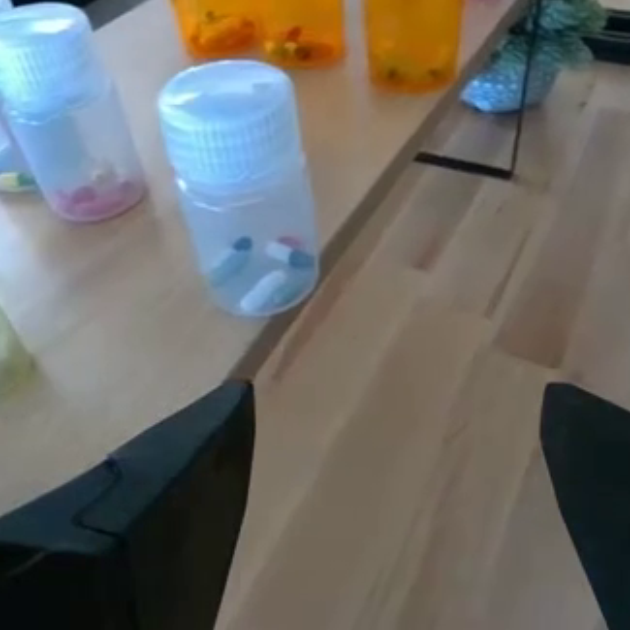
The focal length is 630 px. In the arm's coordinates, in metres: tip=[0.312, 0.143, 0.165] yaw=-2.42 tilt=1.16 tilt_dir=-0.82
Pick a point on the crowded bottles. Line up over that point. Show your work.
Crowded bottles: at (237, 183)
Going straight down, the gripper lands: below the picture
Gap right in the picture ~ -0.037 m
Gap up in the picture ~ 0.062 m
Picture right, in the arm's axes = (cos(yaw), sin(yaw)) = (cos(-2.42), sin(-2.42)) = (-0.751, -0.661)
Picture up, in the arm's axes = (-sin(yaw), cos(yaw)) = (0.661, -0.751)
Move = gap right * picture right + gap up * picture up = -0.037 * (-0.751, -0.661) + 0.062 * (0.661, -0.751) = (0.069, -0.022) m
New position = tip + move = (0.312, 0.143) + (0.069, -0.022) = (0.381, 0.121) m
Length of the move = sqrt(0.069**2 + (-0.022)**2) = 0.072 m
Already lined up (within 0.02 m)? 0.072 >= 0.02, so no
